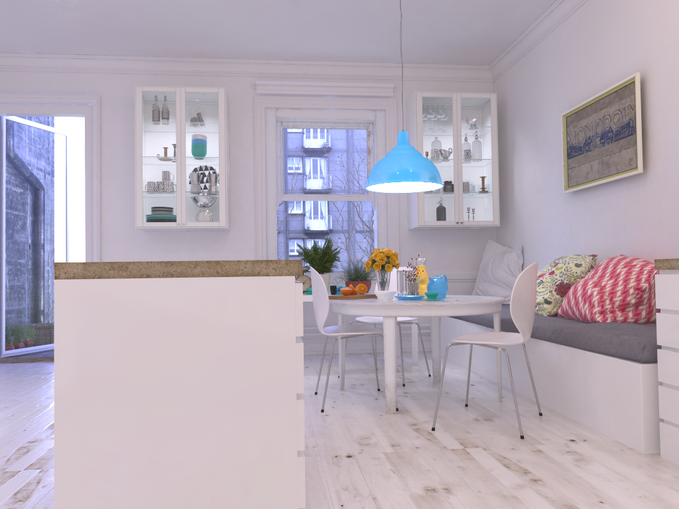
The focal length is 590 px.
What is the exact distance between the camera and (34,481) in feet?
7.60

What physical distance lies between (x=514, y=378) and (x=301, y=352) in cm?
266

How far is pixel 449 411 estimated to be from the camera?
336 cm

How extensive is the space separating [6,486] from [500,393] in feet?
8.61

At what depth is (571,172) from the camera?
4477 mm

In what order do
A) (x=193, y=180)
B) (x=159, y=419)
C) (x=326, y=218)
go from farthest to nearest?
(x=326, y=218), (x=193, y=180), (x=159, y=419)

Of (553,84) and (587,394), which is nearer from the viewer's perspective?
(587,394)

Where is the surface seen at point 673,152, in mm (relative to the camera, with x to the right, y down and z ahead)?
(1948, -598, 3431)

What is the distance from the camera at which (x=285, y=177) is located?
604 centimetres

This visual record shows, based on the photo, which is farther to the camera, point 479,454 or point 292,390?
point 479,454

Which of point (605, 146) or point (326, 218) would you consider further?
point (326, 218)

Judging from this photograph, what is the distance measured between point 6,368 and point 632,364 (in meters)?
4.99

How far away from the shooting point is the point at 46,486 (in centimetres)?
226

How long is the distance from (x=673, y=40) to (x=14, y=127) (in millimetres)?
5836

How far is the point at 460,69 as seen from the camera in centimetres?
610

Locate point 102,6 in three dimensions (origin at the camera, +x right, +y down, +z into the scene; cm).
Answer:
(-187, -196, 464)

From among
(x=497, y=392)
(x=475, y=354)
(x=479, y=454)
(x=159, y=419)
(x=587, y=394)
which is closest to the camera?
(x=159, y=419)

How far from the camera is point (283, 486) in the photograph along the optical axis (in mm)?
1597

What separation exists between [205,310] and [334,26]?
4.10 meters

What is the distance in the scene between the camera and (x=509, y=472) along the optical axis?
2.33 m

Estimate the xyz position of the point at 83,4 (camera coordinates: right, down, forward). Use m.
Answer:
(-2.00, -1.95, 4.60)

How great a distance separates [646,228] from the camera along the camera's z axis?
3689mm

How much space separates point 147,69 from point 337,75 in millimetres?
1870
